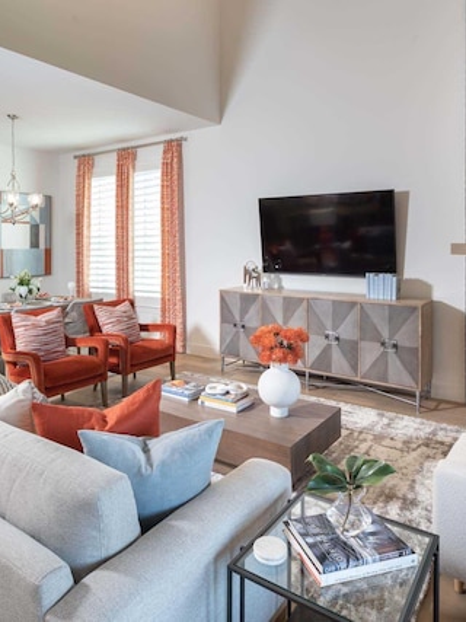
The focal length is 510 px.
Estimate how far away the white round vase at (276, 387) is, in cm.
304.9
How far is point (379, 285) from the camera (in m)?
4.723
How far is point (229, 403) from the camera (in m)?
3.281
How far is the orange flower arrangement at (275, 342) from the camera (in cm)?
306.2
